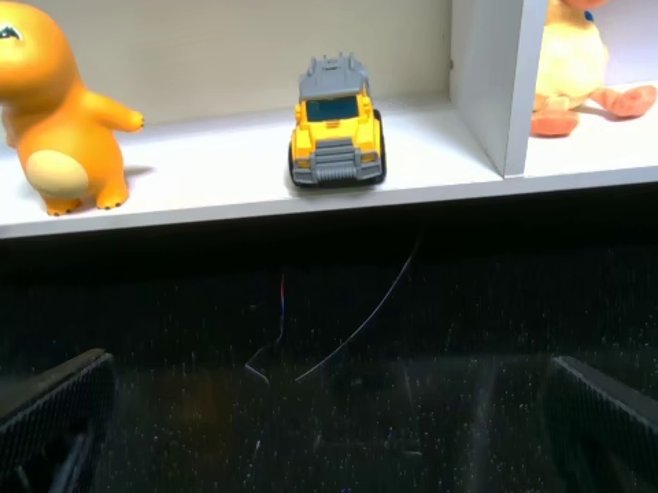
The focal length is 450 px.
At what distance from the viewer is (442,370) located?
0.941 feet

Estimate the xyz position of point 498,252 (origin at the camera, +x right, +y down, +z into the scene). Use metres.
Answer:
(0.142, 0.005, 0.383)

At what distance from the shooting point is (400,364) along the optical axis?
0.294 meters

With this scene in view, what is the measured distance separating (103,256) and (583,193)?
483 millimetres

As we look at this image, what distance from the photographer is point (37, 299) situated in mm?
393

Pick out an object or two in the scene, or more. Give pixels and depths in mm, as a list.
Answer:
- plush duck [572, 55]: 319 mm
- yellow truck [336, 123]: 271 mm

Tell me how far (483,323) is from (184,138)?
311 mm

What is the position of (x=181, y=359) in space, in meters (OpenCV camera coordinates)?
(-0.107, 0.082, 0.315)

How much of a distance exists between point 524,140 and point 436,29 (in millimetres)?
197

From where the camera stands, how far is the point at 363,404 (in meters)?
0.271

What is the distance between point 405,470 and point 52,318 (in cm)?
31.4

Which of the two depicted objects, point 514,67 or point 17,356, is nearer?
point 514,67

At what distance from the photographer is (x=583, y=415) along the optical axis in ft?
0.277

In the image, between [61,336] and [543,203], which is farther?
[543,203]

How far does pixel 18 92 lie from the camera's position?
0.843 ft

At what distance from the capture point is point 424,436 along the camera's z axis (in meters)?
0.250

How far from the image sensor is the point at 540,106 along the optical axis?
1.065 ft

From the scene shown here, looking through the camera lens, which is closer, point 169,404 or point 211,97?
point 169,404
